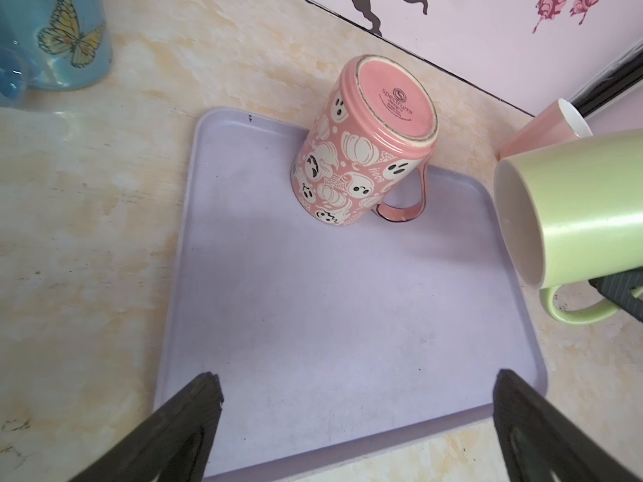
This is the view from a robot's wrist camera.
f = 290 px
Prompt: An arm moving in from the image's left side grabs the first object it reaches horizontally. Which is it, the pale green ceramic mug near x=606, y=204 or the pink ghost-print mug near x=373, y=133?
Response: the pink ghost-print mug

Prompt: If the pink ghost-print mug near x=373, y=133 were nudged slightly leftward in the image, would it get farther sideways from the pale green ceramic mug near x=606, y=204?
Response: yes

